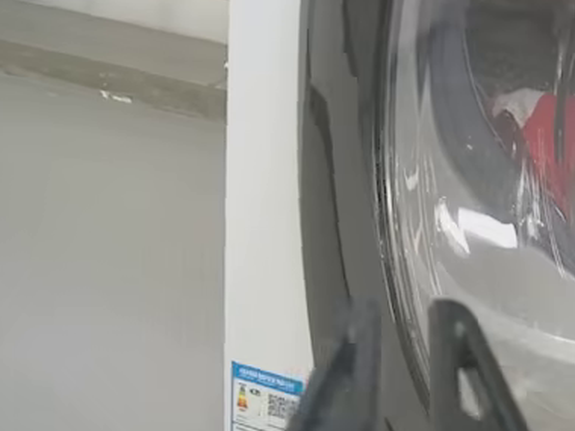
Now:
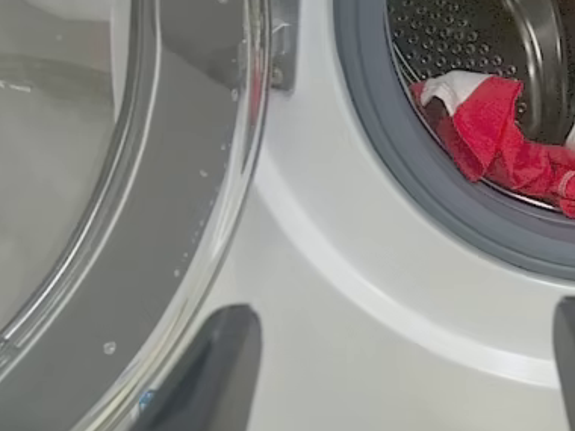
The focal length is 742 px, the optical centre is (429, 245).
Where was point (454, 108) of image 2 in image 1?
[522, 120]
